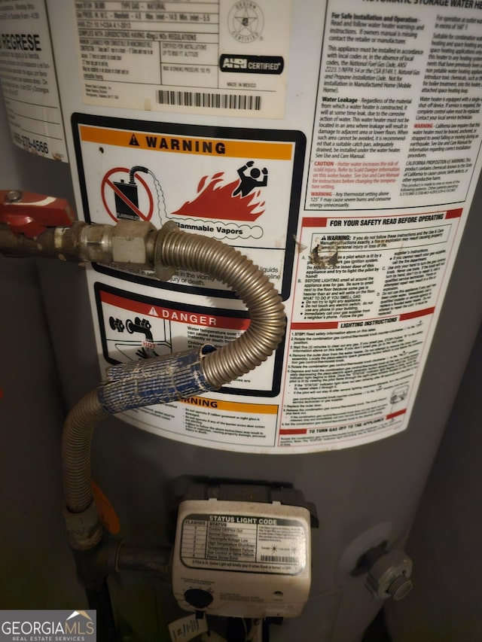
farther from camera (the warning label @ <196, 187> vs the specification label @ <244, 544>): The specification label
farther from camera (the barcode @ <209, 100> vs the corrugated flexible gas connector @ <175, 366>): The corrugated flexible gas connector
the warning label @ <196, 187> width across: 17.3 centimetres
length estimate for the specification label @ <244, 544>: 11.9 centimetres
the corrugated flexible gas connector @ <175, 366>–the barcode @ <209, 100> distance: 20.2 centimetres
